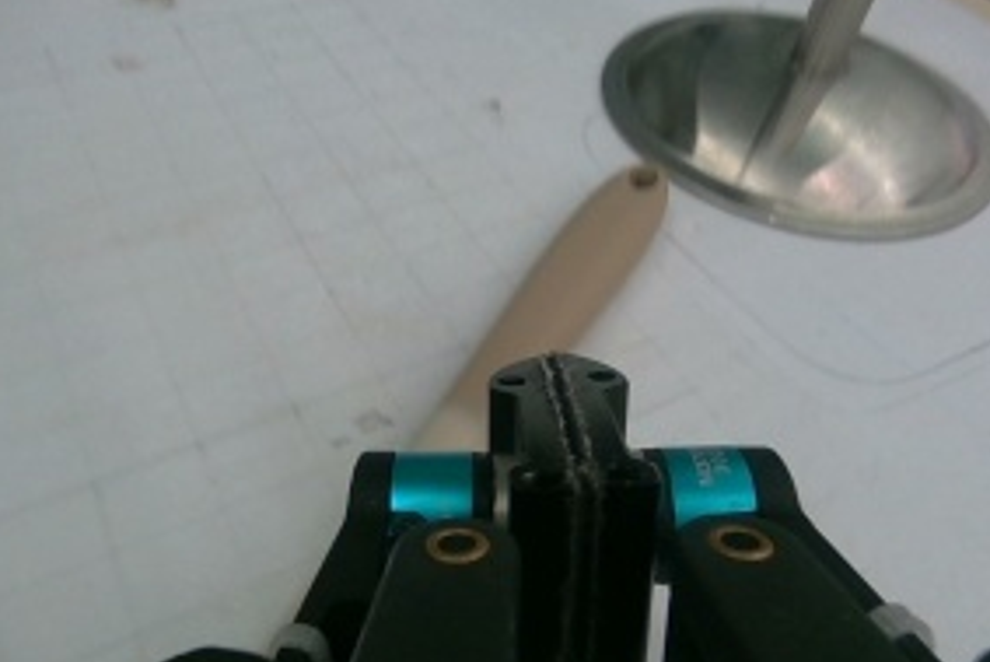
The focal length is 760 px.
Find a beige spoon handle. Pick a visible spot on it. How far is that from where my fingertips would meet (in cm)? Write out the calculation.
Where the fingertips would meet: at (532, 439), depth ~ 11.2 cm
Beige spoon handle: at (592, 253), depth ~ 20.8 cm
Ahead = object depth - fingertip depth = 20.8 - 11.2 = 9.6 cm
Right of the fingertips ~ 2.4 cm
Down from the fingertips ~ -4.5 cm
Total distance = sqrt(ahead**2 + right**2 + down**2) = sqrt(9.6**2 + 2.4**2 + (-4.5)**2) = 10.9 cm
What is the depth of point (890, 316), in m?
0.219
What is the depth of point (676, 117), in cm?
27.0
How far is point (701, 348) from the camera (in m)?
0.207
